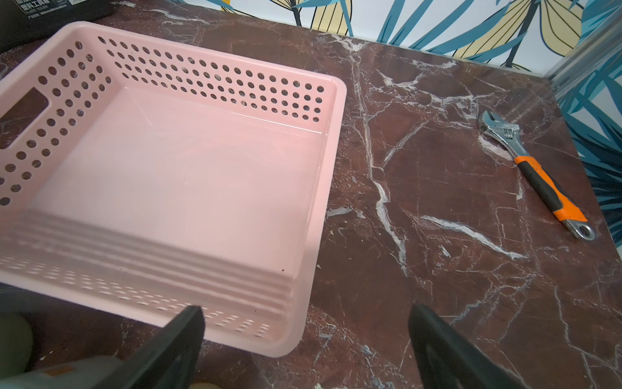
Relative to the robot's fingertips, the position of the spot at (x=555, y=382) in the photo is lower.
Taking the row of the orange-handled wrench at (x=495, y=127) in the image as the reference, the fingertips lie below it.
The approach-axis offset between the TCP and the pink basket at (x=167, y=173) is 194 millimetres.
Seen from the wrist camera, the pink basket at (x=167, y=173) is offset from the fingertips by 178 millimetres to the left.
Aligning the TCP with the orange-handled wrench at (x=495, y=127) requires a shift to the right.
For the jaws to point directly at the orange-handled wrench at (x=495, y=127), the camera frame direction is up.
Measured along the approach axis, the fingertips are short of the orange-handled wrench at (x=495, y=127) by 280 millimetres.
